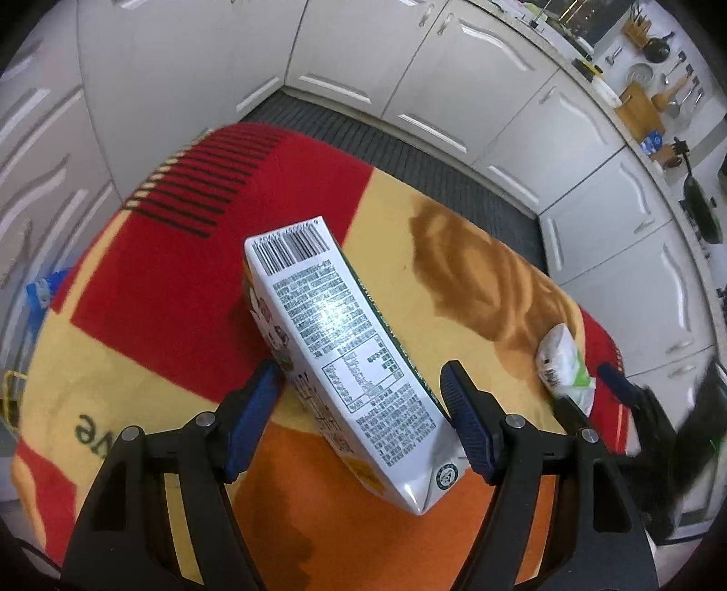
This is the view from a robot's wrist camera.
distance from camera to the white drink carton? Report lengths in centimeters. 9.1 cm from the camera.
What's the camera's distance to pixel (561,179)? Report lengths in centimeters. Roughly 96.7 cm from the viewpoint.
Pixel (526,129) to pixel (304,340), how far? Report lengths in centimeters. Just about 124.7 cm.
